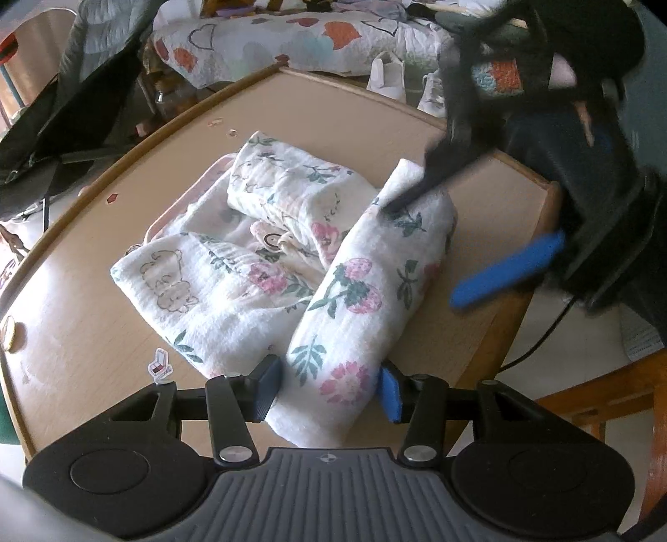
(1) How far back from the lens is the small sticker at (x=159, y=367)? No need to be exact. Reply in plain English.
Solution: The distance from the camera to the small sticker at (x=159, y=367) is 179 mm.
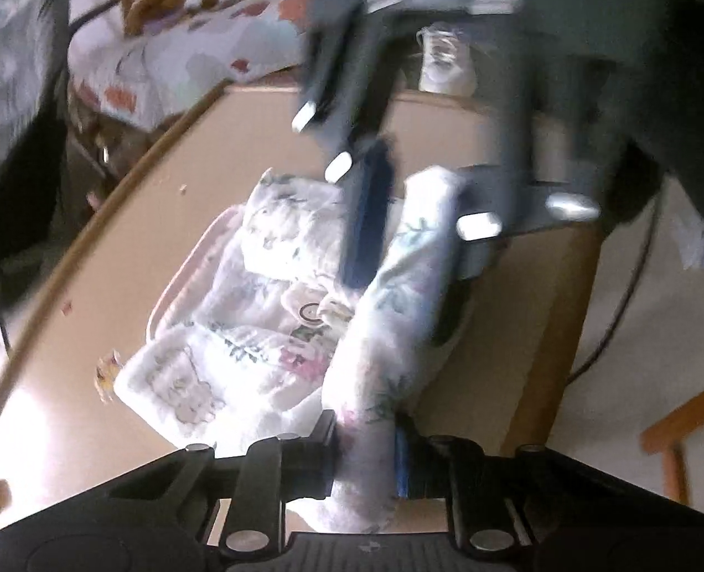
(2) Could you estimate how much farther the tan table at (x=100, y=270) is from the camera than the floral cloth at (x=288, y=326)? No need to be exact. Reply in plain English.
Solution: Relative to the camera, the tan table at (x=100, y=270) is deeper than the floral cloth at (x=288, y=326) by 91 mm.
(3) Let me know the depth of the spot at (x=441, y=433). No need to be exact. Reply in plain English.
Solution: The spot at (x=441, y=433) is at a depth of 181 mm.
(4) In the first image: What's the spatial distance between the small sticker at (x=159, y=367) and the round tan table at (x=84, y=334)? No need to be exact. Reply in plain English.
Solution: Measured point to point, the small sticker at (x=159, y=367) and the round tan table at (x=84, y=334) are 86 mm apart.
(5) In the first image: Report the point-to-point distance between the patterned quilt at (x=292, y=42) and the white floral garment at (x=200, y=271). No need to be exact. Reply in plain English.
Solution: Taking depth into account, the patterned quilt at (x=292, y=42) and the white floral garment at (x=200, y=271) are 848 mm apart.
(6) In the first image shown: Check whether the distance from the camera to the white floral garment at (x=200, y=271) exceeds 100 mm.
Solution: yes
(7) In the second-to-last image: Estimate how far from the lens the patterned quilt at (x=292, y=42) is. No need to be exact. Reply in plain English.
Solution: Along the camera's viewing axis, the patterned quilt at (x=292, y=42) is 678 mm out.
